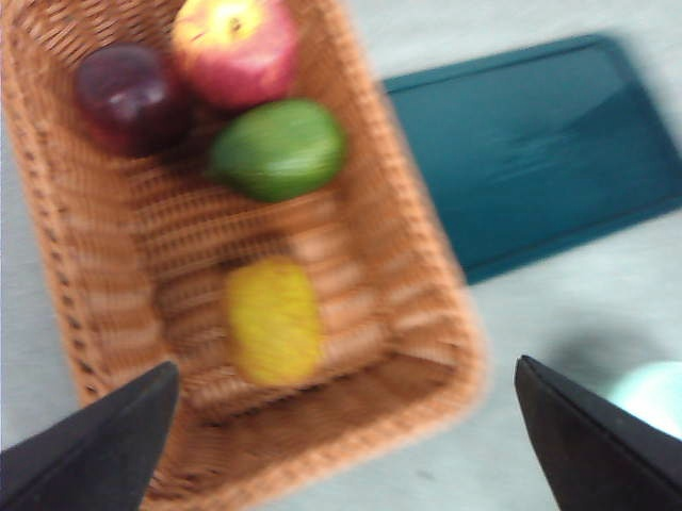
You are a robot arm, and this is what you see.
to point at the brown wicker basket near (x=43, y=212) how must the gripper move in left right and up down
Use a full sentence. In its own frame, the gripper should go toward the brown wicker basket near (x=43, y=212) by 15.4 centimeters left and 0.6 centimeters up.
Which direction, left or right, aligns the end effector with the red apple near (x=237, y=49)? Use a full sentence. In the photo, the red apple near (x=237, y=49) is found to the left of the gripper.
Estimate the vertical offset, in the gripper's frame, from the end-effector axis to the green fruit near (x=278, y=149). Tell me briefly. You'd move 3.2 centimeters up.
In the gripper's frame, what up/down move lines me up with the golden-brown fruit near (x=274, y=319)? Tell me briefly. Go 4.6 centimeters down.
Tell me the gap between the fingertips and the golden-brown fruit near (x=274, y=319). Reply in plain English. Straight-line range from the fingertips to the golden-brown fruit near (x=274, y=319): 13.0 centimeters.
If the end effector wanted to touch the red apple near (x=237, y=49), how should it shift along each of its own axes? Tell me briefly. Shift 6.2 centimeters left, 8.4 centimeters up and 18.1 centimeters forward.
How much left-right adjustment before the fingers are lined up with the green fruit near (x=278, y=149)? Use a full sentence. I need to move sideways to line up with the green fruit near (x=278, y=149), and the move is 4.0 centimeters left.
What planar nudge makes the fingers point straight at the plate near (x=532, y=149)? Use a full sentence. Before approaching the plate near (x=532, y=149), the arm must first move 13.8 centimeters right and 1.8 centimeters up.
